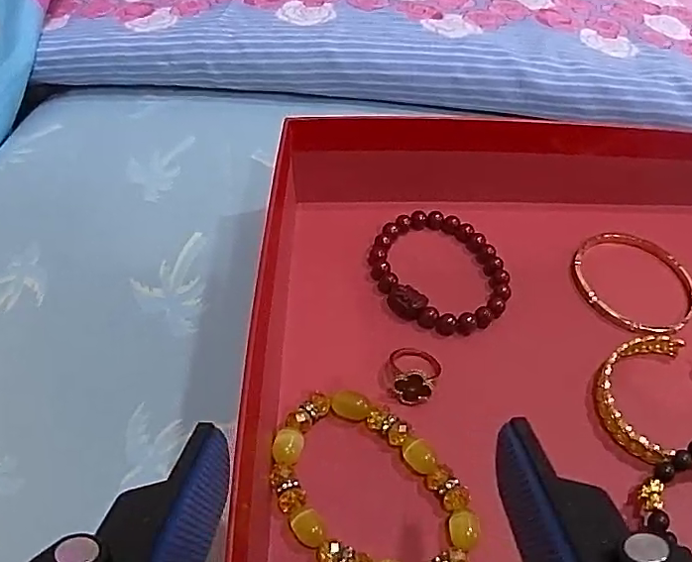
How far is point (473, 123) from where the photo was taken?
10.11 inches

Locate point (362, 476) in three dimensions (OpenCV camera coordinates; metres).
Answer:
(0.005, 0.067, 0.201)

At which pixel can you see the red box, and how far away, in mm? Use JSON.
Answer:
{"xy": [265, 313], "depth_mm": 199}

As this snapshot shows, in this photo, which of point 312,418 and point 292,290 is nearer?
point 312,418

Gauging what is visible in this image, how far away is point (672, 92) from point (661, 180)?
7.4 centimetres

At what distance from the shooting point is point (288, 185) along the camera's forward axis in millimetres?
257

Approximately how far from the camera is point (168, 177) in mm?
313

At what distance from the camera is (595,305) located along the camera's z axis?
24.4 cm

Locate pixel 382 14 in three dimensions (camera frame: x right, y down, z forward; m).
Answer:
(0.022, -0.166, 0.354)

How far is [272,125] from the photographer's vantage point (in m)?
0.341

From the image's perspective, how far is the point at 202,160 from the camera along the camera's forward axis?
322mm

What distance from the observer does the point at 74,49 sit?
0.352 meters

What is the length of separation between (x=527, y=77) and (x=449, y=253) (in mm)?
127

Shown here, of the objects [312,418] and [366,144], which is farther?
[366,144]

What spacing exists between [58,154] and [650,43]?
383 mm

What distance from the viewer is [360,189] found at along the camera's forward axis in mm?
284

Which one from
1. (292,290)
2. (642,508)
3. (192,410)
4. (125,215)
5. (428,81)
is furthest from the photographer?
(428,81)

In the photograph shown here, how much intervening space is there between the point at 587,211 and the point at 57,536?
272 millimetres
